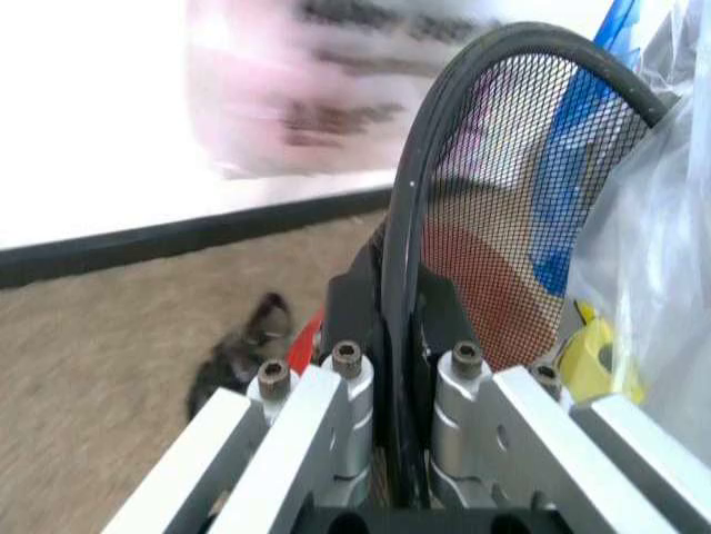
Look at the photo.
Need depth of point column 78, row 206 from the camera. 329 mm, roughly.
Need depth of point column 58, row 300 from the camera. 382 mm, roughly.
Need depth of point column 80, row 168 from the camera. 300 mm, roughly.
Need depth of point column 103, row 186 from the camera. 324 mm, roughly.
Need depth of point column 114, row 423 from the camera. 371 mm, roughly.
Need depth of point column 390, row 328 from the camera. 104 mm, roughly.
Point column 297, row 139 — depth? Roughly 292 mm.
